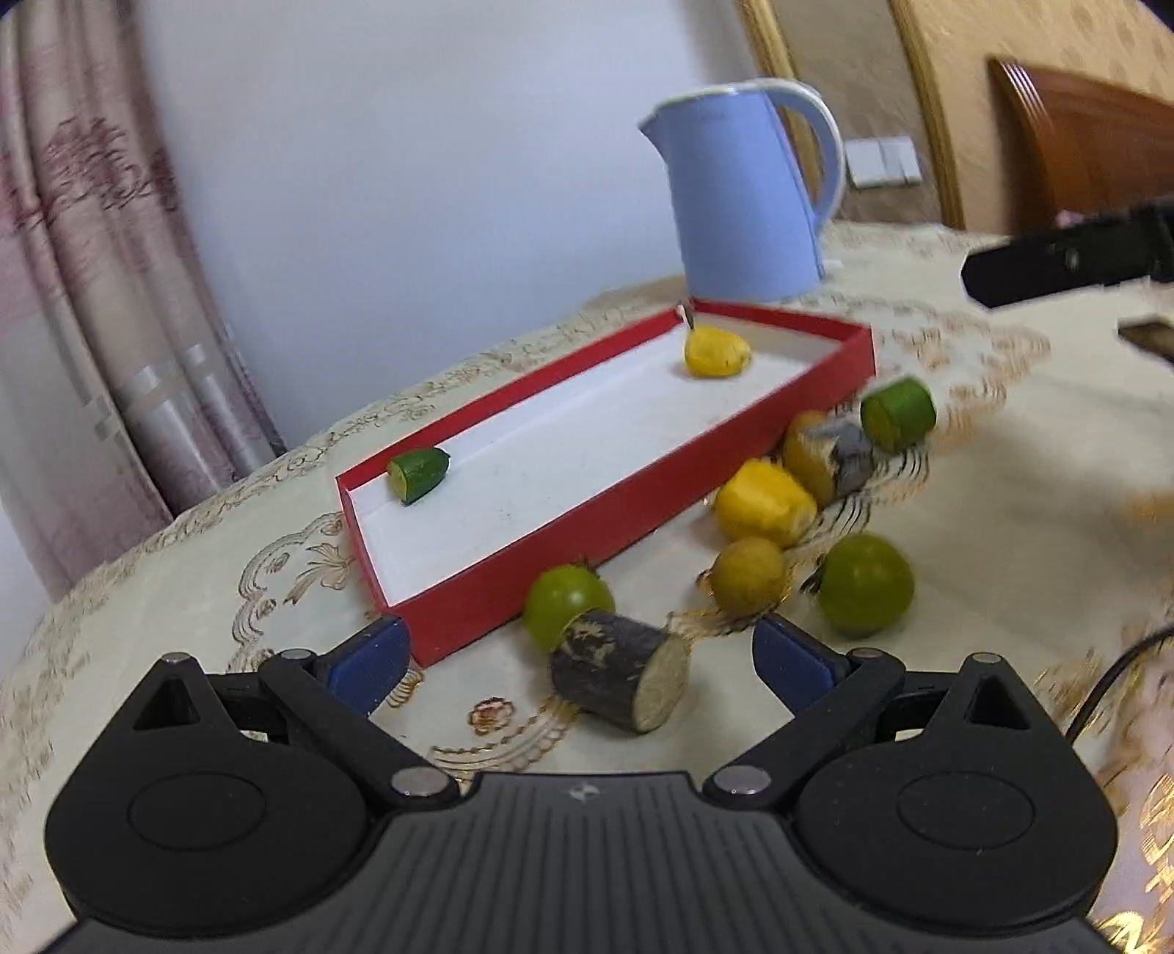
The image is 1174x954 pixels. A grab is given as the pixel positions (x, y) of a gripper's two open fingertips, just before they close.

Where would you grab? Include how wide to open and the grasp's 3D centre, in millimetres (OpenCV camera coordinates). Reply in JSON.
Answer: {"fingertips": [[831, 689], [839, 535]], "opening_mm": 75, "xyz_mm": [90, 41, 178]}

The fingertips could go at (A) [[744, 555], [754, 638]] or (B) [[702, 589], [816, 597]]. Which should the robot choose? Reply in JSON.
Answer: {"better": "A", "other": "blocked"}

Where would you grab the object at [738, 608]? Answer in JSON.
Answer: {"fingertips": [[712, 648], [803, 556]]}

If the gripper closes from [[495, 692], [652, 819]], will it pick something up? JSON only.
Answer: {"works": false, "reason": "misses"}

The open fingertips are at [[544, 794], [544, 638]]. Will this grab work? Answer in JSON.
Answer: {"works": false, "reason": "slips"}

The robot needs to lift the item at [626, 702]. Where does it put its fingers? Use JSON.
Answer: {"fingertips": [[557, 757], [672, 625]]}

